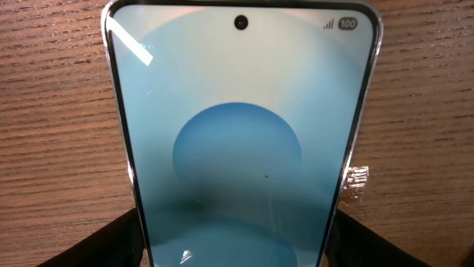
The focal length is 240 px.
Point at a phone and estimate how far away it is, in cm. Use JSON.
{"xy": [241, 74], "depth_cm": 6.5}
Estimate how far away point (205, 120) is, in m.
0.070
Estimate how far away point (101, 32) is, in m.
0.069
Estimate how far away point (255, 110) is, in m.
0.069
